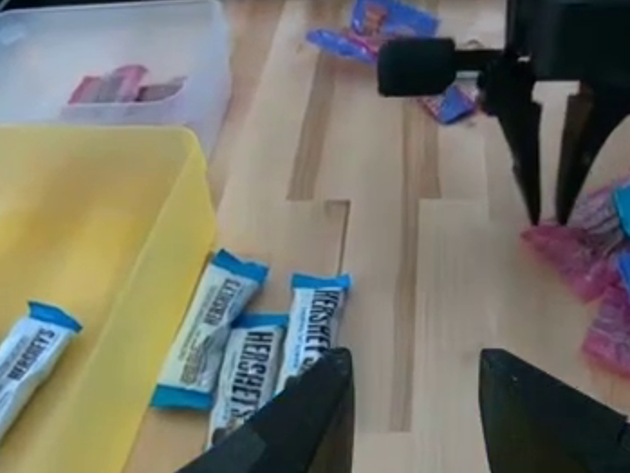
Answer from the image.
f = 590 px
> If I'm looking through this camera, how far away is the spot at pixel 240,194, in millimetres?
I'd say 397 millimetres.
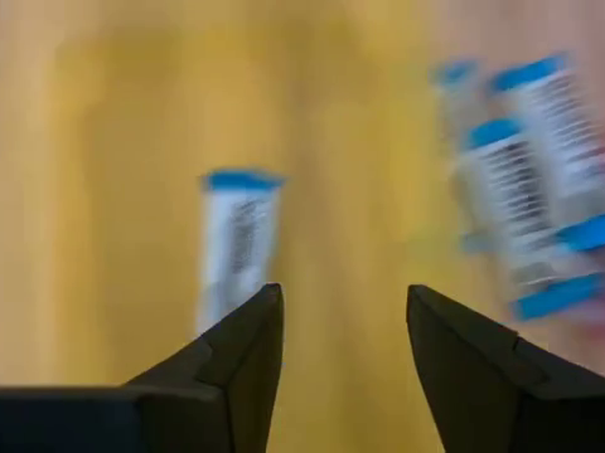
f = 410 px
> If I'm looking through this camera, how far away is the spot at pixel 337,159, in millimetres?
I'd say 200 millimetres.
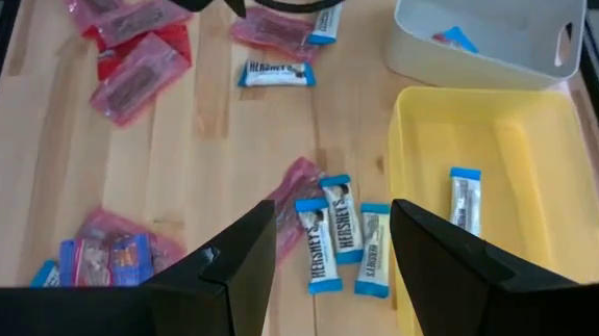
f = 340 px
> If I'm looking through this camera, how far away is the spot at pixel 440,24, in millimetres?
I'd say 434 millimetres.
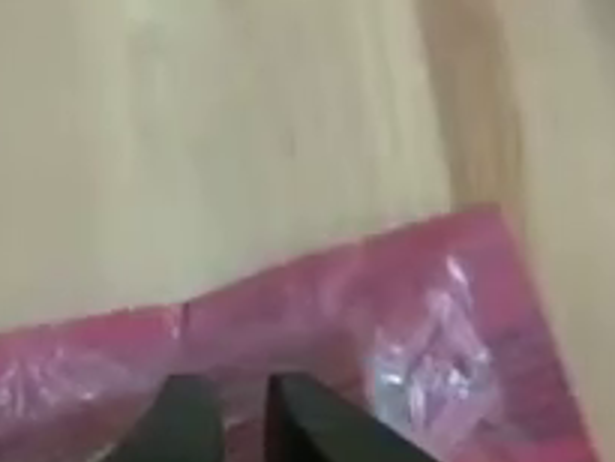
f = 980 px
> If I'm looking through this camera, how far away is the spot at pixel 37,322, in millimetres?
I'd say 137 millimetres.
